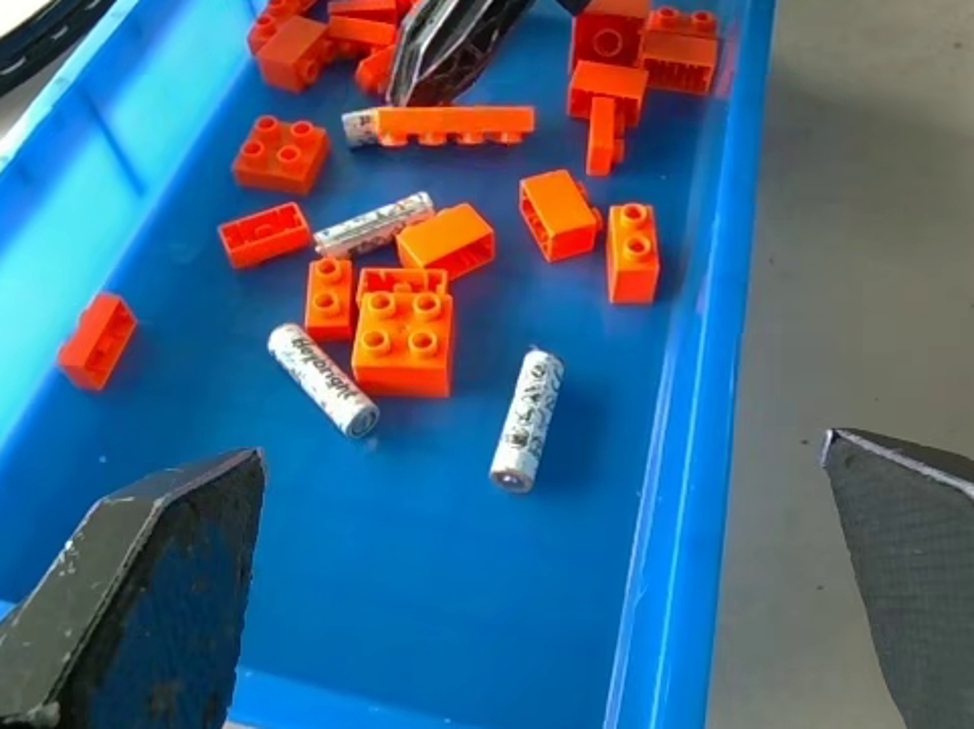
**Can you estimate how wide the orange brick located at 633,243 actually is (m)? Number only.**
0.016

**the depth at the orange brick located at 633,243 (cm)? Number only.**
26.3

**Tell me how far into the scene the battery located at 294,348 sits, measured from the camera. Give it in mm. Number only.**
261

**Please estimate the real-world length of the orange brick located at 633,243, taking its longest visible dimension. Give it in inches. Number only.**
1.3

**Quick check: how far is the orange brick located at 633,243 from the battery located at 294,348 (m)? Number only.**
0.116

